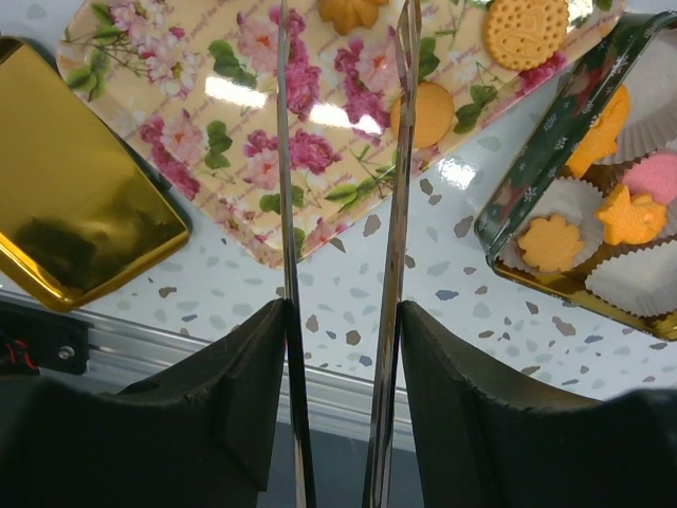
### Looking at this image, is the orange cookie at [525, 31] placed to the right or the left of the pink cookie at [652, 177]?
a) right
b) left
b

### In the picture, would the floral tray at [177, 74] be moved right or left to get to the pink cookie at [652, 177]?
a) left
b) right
b

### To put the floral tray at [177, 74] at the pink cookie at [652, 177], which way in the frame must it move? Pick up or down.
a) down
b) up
a

